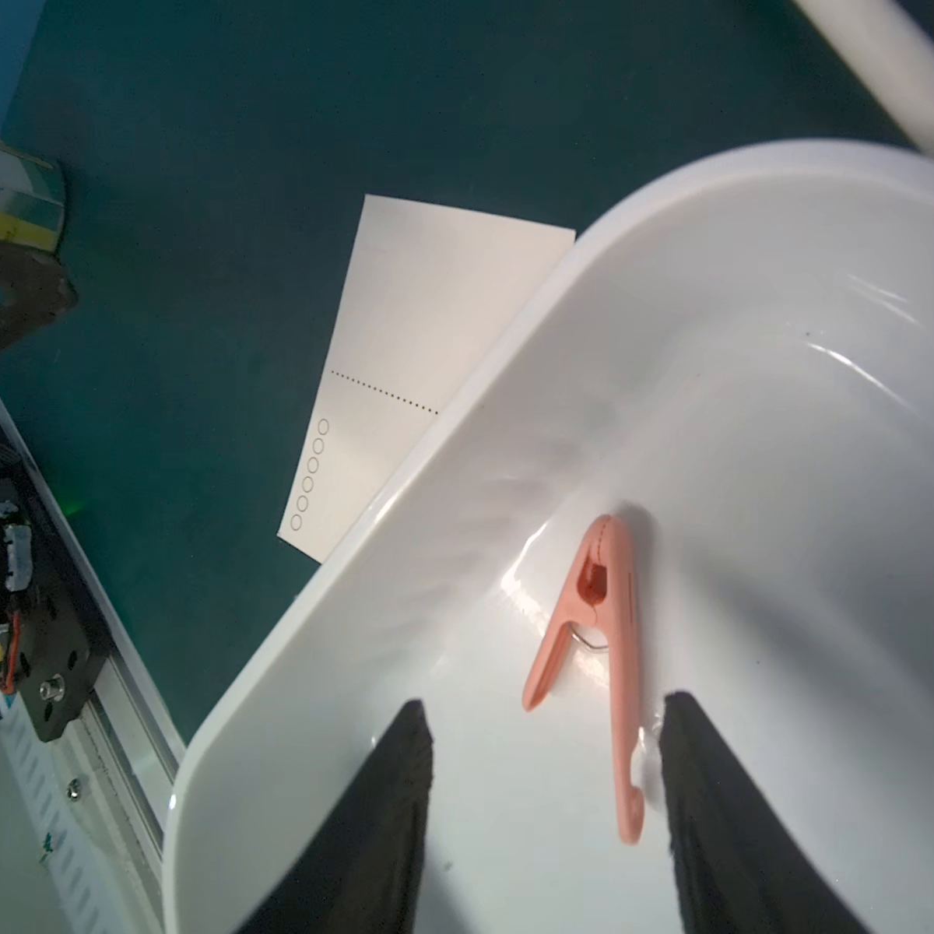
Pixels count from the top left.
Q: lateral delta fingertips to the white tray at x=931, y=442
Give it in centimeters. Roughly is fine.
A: right by 9 centimeters
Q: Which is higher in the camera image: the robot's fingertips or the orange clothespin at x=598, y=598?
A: the orange clothespin at x=598, y=598
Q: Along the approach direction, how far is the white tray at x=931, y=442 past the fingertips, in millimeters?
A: approx. 49 millimeters
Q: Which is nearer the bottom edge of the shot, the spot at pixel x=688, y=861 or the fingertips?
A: the spot at pixel x=688, y=861
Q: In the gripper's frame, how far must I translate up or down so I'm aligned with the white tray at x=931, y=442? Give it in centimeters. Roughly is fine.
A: up by 3 centimeters
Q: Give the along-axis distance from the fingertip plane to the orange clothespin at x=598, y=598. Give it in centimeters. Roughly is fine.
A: approx. 5 centimeters
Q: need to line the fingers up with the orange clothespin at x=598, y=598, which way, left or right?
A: right
